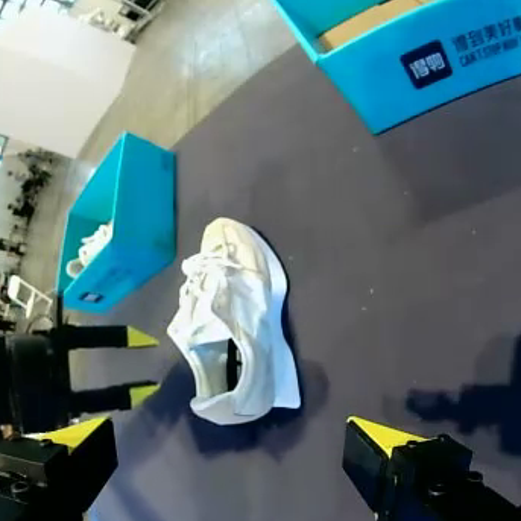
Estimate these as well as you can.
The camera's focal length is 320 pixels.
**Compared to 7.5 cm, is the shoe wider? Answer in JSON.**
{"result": true}

